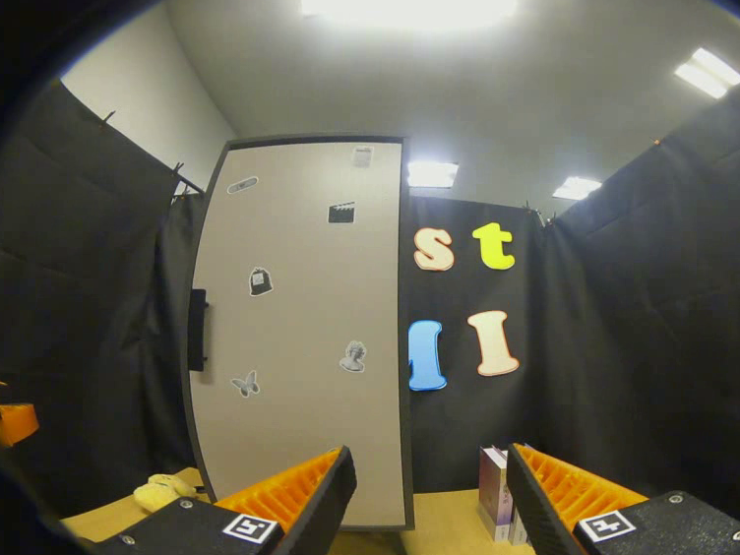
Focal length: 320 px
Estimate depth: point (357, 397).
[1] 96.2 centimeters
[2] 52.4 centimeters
[2] 52.4 centimeters
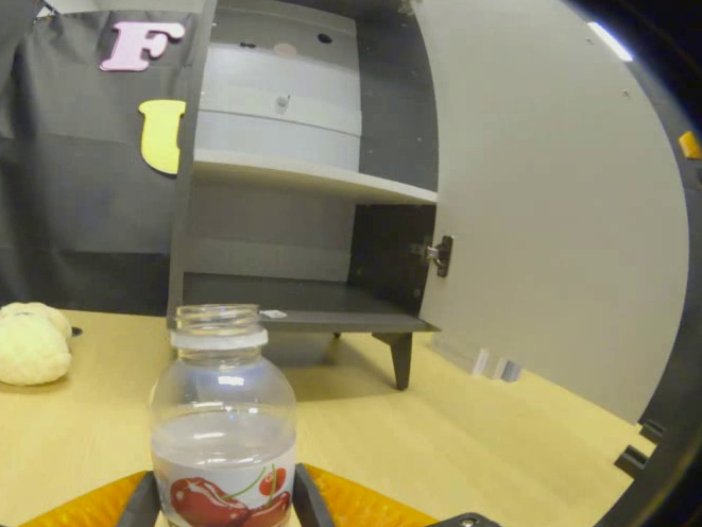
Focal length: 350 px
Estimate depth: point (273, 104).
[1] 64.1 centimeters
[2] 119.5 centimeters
[1] 64.1 centimeters
